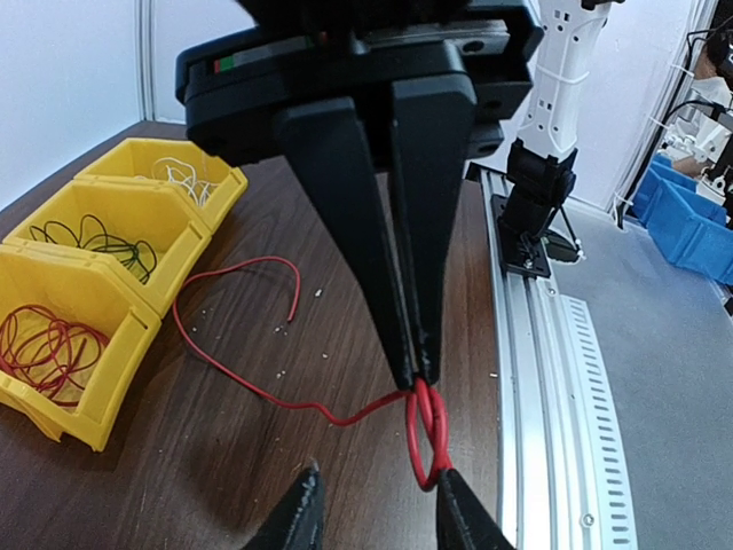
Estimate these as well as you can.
Can you tell how far the surface at [108, 108] is from the camera? Answer: approx. 58.0cm
Can you tell how far the surface at [154, 169] is from the camera? Answer: approx. 42.9cm
Can you tell how far the surface at [682, 201] is from the camera? Answer: approx. 54.2cm
